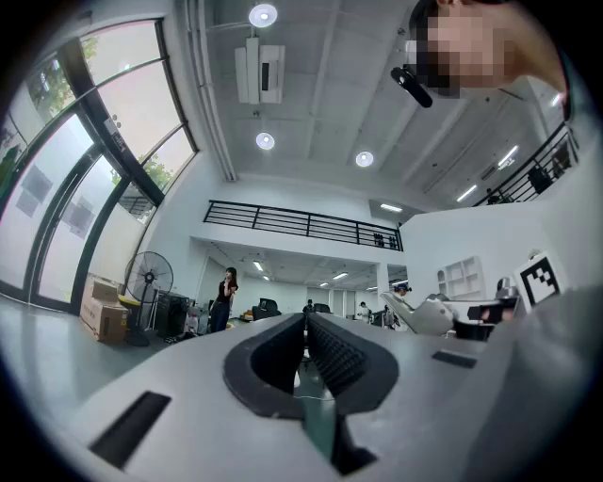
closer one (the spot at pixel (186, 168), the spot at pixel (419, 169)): spot at pixel (186, 168)
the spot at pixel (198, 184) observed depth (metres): 3.2
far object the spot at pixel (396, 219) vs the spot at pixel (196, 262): spot at pixel (396, 219)
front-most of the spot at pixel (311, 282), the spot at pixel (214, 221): spot at pixel (214, 221)
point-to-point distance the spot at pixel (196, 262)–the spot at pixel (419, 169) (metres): 8.5
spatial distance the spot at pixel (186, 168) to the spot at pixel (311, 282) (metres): 6.8
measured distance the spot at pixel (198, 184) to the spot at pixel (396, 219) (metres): 7.6
